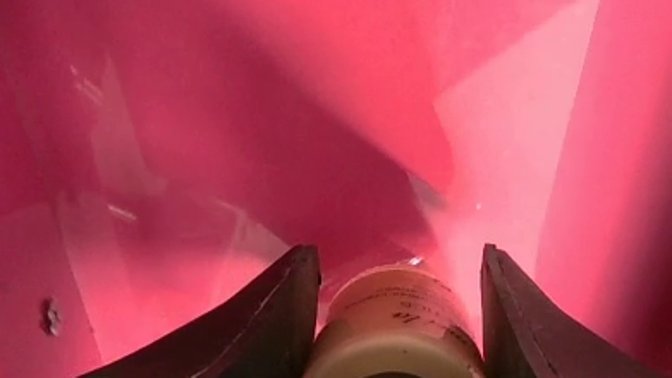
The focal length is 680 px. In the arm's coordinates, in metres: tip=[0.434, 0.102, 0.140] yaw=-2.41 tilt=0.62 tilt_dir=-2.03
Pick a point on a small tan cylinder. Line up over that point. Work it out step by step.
Small tan cylinder: pixel (396, 361)
Going straight down, the gripper lands at: (400, 253)
Gap right in the picture ≈ -0.022 m
Gap up in the picture ≈ 0.018 m (as if seen from straight overhead; perspective puts the point's pixel below the landing spot)
Picture right, in the arm's axes = (cos(yaw), sin(yaw)) = (cos(-2.41), sin(-2.41)) = (-0.744, -0.668)
Picture up, in the arm's axes = (-sin(yaw), cos(yaw)) = (0.668, -0.744)
Move = gap right × picture right + gap up × picture up = -0.022 × (-0.744, -0.668) + 0.018 × (0.668, -0.744) = (0.028, 0.001) m
Goal = tip + move = (0.434, 0.102) + (0.028, 0.001) = (0.462, 0.103) m
Length of the move = √(0.028² + 0.001²) = 0.028 m
Lined up to begin with (within 0.02 m)? 0.028 ≥ 0.02, so no
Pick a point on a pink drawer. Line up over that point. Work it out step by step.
Pink drawer: pixel (224, 14)
Going straight down, the gripper lands at: (400, 253)
Gap right in the picture ≈ -0.023 m
Gap up in the picture ≈ 0.055 m
Picture right, in the arm's axes = (cos(yaw), sin(yaw)) = (cos(-2.41), sin(-2.41)) = (-0.744, -0.668)
Picture up, in the arm's axes = (-sin(yaw), cos(yaw)) = (0.668, -0.744)
Move = gap right × picture right + gap up × picture up = -0.023 × (-0.744, -0.668) + 0.055 × (0.668, -0.744) = (0.054, -0.026) m
Goal = tip + move = (0.434, 0.102) + (0.054, -0.026) = (0.488, 0.076) m
Length of the move = √(0.054² + (-0.026)²) = 0.060 m
Lined up to begin with (within 0.02 m)? 0.060 ≥ 0.02, so no
